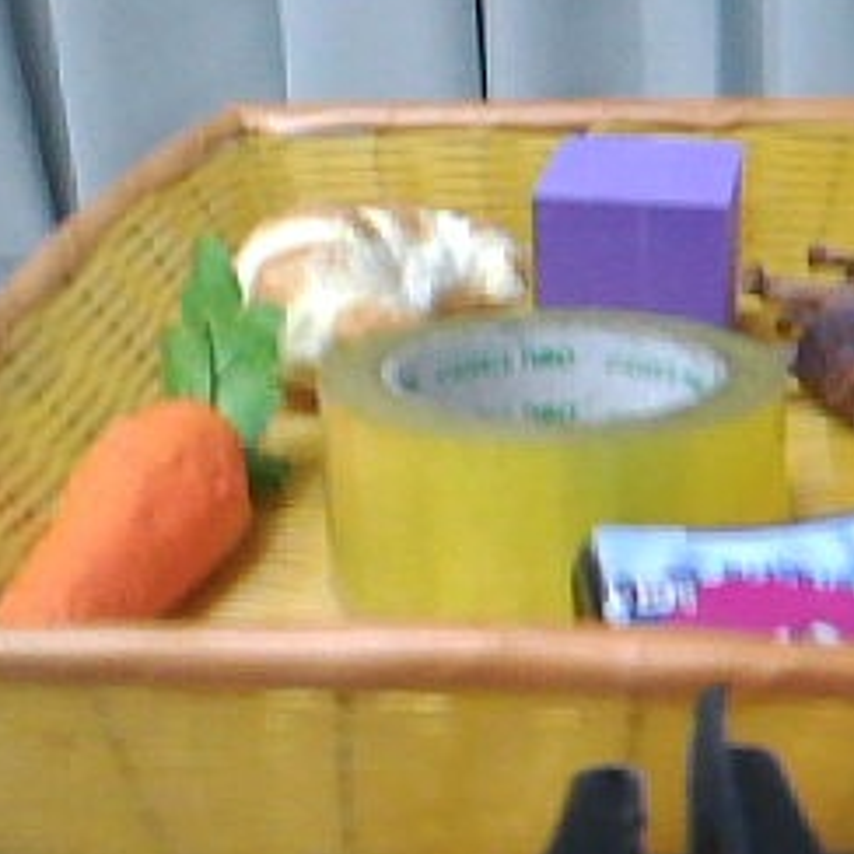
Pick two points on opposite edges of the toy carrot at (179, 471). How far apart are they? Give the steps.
Physical span: about 3.8 cm
Edge pixels: (109, 431), (248, 511)
Span in pixels = sqrt((248 - 109)^2 + (511 - 431)^2) = 160 px
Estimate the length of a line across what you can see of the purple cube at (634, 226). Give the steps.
Physical span: about 6.0 cm
Edge pixels: (538, 222), (738, 232)
Span in pixels = sqrt((738 - 538)^2 + (232 - 222)^2) = 200 px
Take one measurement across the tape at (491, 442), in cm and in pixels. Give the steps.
Physical span: about 10.3 cm
Edge pixels: (328, 471), (783, 459)
Span in pixels = sqrt((783 - 328)^2 + (471 - 459)^2) = 455 px
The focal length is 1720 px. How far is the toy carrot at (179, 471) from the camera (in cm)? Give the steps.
Distance = focal length * physical span / span in pixels = 1720 * 3.8 / 160 = 40.9 cm
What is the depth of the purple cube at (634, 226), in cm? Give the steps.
Distance = focal length * physical span / span in pixels = 1720 * 6.0 / 200 = 51.6 cm
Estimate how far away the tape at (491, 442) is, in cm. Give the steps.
Distance = focal length * physical span / span in pixels = 1720 * 10.3 / 455 = 38.9 cm
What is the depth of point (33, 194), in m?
0.783
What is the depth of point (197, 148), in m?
0.587
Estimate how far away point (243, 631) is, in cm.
26.1
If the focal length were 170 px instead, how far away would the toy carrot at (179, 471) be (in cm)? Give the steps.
Distance = focal length * physical span / span in pixels = 170 * 3.8 / 160 = 4.0 cm
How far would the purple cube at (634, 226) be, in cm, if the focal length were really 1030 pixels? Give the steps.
Distance = focal length * physical span / span in pixels = 1030 * 6.0 / 200 = 30.9 cm
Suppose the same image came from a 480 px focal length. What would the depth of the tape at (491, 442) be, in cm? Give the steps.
Distance = focal length * physical span / span in pixels = 480 * 10.3 / 455 = 10.9 cm
